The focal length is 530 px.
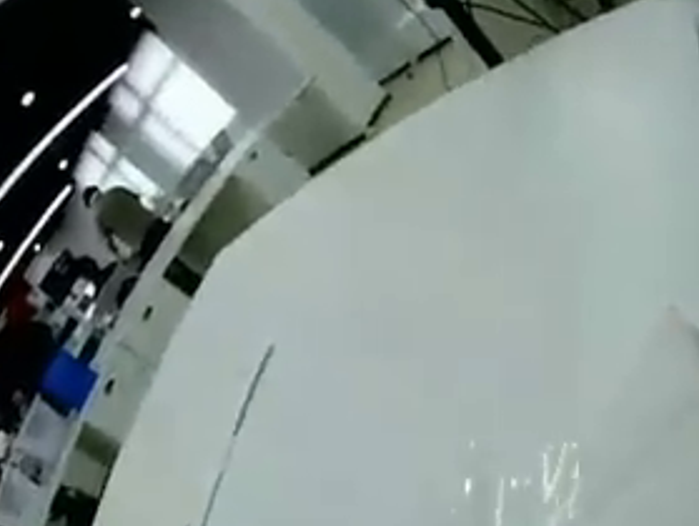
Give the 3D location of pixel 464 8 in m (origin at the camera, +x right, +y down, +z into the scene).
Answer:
(0.177, -0.478, 0.898)

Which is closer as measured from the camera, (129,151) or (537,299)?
(537,299)

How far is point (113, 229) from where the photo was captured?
4.590 metres

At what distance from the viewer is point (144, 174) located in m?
6.515

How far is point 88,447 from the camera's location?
2.571m

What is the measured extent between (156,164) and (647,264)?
22.116 feet

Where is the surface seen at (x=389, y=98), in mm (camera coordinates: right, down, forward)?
(309, -1577, 4980)

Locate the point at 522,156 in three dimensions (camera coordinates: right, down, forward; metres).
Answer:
(0.163, -0.108, 0.498)

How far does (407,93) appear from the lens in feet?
15.194

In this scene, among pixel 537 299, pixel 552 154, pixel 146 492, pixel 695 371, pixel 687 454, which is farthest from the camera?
pixel 146 492

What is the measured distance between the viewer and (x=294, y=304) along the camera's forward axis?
69.0 centimetres

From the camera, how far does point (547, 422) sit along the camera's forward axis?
0.885ft

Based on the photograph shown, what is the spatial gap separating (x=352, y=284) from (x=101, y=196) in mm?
4751

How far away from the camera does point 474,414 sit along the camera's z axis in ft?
1.042

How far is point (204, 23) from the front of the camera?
4441 millimetres

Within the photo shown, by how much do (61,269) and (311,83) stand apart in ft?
9.612

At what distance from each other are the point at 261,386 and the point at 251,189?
9.567 ft

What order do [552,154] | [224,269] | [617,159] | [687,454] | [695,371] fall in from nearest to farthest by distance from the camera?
[687,454]
[695,371]
[617,159]
[552,154]
[224,269]

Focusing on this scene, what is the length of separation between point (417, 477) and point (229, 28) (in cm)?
481.9

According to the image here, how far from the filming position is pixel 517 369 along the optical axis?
0.314 meters

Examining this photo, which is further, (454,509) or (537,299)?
(537,299)

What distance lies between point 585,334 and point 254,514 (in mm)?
339

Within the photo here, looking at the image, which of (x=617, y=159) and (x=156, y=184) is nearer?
(x=617, y=159)
